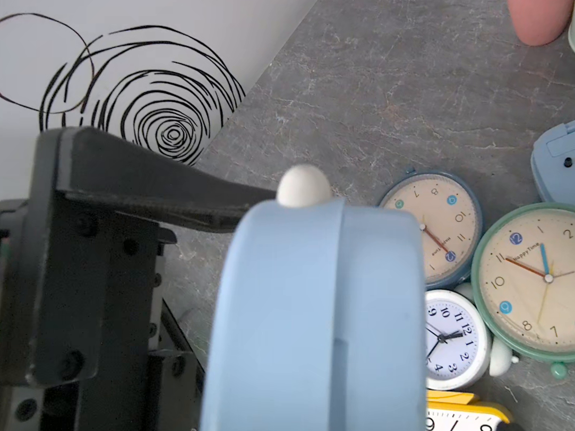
the depth at point <40, 311>? Measure in cm. Point <40, 311> lies at roughly 11.2 centimeters from the camera.
Can you see whether point <479, 190> or point <277, 320> is farther from the camera? Ranking point <479, 190> and point <277, 320> by depth, the farther comes out as point <479, 190>.
Checking: how far is point <204, 197> from my camera right now? Measure in cm. The depth at point <204, 197> is 11.3 centimeters.
From the viewpoint of this shot, is point <421, 44> under 30 centimeters away? Write 1 for yes and 0 for no. 0
At what distance from the camera does point <28, 360> appear? Measure in cm. The range from the camera to point <28, 360> is 10.9 centimeters.
At what distance from the camera does point <475, 368> appear? Measure in cm. In this image, the depth of point <475, 368> is roughly 27.3 centimeters.
